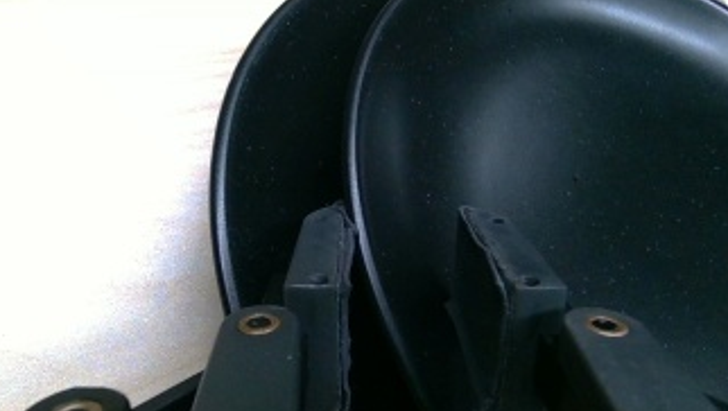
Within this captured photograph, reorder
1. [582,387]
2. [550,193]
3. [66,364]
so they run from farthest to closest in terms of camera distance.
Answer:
[550,193], [66,364], [582,387]

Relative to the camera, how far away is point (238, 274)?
0.087 meters

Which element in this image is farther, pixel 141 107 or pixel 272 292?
pixel 141 107

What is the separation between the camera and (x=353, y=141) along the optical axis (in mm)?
108

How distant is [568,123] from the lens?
0.181 m

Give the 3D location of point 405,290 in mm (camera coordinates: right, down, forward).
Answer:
(9, 19, 107)

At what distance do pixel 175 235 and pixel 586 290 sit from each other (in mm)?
123

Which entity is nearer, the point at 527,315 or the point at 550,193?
the point at 527,315

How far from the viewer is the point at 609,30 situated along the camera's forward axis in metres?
0.194

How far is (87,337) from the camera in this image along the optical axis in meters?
0.110

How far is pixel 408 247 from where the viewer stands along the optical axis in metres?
0.118

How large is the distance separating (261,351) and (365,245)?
37 millimetres

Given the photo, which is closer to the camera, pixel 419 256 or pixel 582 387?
pixel 582 387

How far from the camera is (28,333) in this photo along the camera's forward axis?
0.350 ft

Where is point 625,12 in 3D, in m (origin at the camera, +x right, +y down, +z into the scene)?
(0.103, -0.076, 0.195)

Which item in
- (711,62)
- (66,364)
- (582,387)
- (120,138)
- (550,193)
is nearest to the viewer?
(582,387)

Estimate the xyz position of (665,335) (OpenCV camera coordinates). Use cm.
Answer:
(9.6, 4.1, 15.3)

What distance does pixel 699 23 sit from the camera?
7.72 inches

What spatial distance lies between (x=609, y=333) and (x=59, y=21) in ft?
0.546

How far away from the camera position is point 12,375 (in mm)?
102

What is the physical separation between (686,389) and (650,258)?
0.419 feet

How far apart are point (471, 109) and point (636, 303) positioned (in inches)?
3.27

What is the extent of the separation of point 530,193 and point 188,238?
0.108 m
